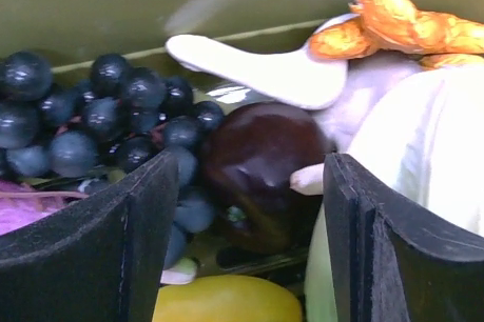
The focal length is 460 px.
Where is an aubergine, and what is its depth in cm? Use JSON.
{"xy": [269, 141], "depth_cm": 18.2}
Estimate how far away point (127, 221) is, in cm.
9.2
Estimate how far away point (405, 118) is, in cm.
14.5
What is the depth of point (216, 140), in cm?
18.7
